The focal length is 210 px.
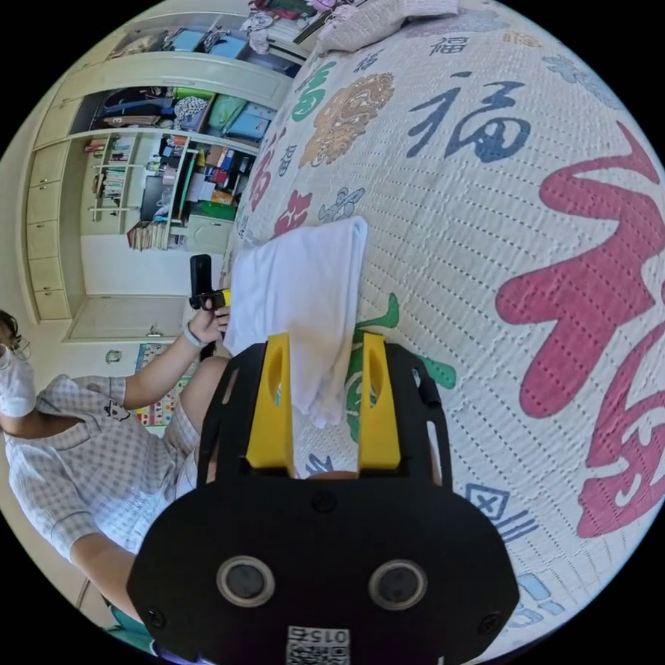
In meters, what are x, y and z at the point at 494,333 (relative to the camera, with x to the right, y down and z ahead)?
(0.083, 0.000, 0.089)

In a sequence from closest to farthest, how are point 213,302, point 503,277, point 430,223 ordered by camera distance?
point 503,277 → point 430,223 → point 213,302

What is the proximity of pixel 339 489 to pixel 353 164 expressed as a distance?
0.817 feet

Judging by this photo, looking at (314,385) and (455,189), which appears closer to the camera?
(455,189)

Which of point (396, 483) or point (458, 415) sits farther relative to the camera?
point (458, 415)

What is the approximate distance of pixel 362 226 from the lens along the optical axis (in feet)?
0.53

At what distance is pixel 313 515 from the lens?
0.04 meters

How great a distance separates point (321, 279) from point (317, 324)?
0.135 ft

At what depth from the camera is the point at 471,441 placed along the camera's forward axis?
0.09 meters

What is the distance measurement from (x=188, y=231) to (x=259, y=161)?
1821mm

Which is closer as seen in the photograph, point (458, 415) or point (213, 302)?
point (458, 415)

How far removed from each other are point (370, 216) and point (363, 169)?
0.06 meters

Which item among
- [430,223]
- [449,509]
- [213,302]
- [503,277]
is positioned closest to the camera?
[449,509]

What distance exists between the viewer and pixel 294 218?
0.27 metres

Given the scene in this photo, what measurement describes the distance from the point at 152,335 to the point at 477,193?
9.186 ft

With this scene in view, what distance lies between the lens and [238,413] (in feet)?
0.23

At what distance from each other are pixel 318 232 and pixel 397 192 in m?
0.08

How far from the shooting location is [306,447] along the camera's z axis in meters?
0.22

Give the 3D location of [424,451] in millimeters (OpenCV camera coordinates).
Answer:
(31, 40, 60)

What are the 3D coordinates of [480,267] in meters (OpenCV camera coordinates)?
(0.080, -0.035, 0.094)

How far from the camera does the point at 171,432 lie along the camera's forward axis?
0.43 m

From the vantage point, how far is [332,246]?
17.6 centimetres

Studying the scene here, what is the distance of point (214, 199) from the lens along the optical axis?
70.92 inches
